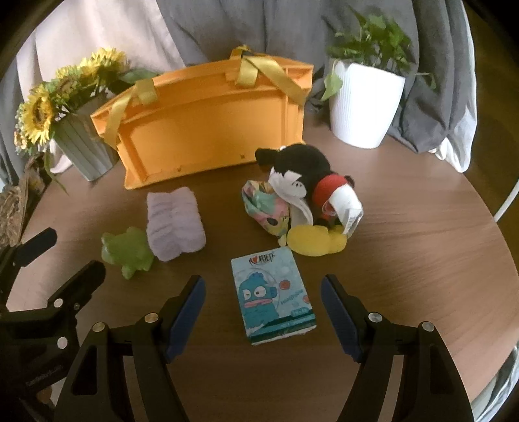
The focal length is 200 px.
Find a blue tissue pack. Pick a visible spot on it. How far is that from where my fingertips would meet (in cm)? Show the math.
Where the fingertips would meet: pixel (264, 278), depth ≈ 12.9 cm
Blue tissue pack: pixel (274, 299), depth ≈ 13.8 cm
Ahead = object depth − fingertip depth = 13.8 − 12.9 = 0.9 cm
Right of the fingertips ≈ 0.8 cm
Down from the fingertips ≈ 1.9 cm
Distance = √(ahead² + right² + down²) = √(0.9² + 0.8² + 1.9²) = 2.2 cm
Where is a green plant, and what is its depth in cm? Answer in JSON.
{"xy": [363, 104], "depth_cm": 24.5}
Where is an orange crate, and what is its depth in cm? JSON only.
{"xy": [208, 123], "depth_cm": 22.3}
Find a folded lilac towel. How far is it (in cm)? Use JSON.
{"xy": [175, 224], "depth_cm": 17.2}
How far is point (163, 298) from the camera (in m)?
0.166
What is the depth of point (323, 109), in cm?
40.4
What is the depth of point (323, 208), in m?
0.168
